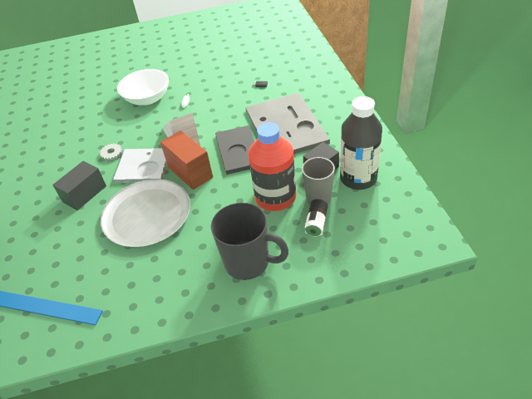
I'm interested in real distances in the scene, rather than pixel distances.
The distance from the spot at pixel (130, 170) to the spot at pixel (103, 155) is 72 millimeters.
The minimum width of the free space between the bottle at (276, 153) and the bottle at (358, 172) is 74 millimeters.
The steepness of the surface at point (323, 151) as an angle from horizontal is 0 deg.
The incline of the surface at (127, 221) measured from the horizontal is 0 deg.
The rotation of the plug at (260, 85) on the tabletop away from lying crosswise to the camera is 9 deg.
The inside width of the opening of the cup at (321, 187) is 43 millimeters.
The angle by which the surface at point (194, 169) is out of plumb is 0 deg.
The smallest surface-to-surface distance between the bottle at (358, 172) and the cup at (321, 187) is 26 millimeters.
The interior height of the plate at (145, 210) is 8 millimeters.
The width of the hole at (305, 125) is 30 millimeters.
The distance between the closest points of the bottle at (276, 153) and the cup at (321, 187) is 12 millimeters.
